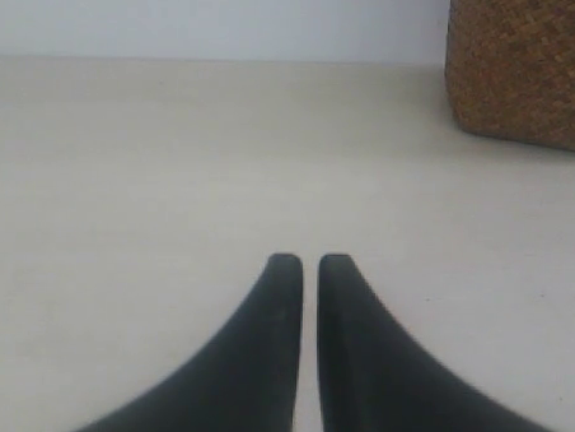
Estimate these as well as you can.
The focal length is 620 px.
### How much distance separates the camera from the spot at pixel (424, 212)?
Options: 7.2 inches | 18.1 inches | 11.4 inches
18.1 inches

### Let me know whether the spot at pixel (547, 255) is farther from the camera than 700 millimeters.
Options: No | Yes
No

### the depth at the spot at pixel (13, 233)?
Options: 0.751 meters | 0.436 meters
0.436 meters

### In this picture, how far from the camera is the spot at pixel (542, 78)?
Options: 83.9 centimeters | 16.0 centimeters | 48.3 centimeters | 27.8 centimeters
48.3 centimeters

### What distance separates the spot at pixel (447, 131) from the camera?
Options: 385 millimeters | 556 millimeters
556 millimeters

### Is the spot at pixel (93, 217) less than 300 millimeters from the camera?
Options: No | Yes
No

